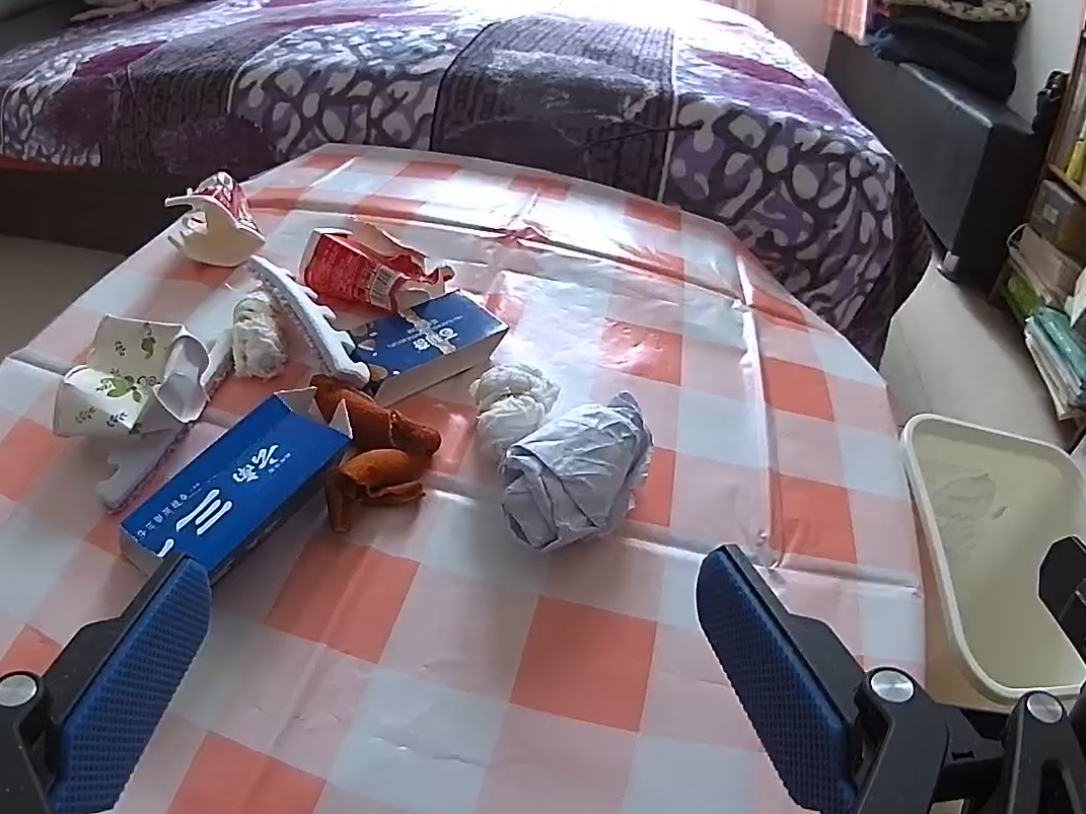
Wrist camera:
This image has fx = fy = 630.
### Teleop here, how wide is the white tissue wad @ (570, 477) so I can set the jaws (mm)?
Probably around 57 millimetres.

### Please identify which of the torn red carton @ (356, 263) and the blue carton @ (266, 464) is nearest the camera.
The blue carton is nearer.

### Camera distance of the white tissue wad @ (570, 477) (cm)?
It's roughly 27.0 centimetres from the lens.

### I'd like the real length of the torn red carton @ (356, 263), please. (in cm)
Best guess, 10.6 centimetres.

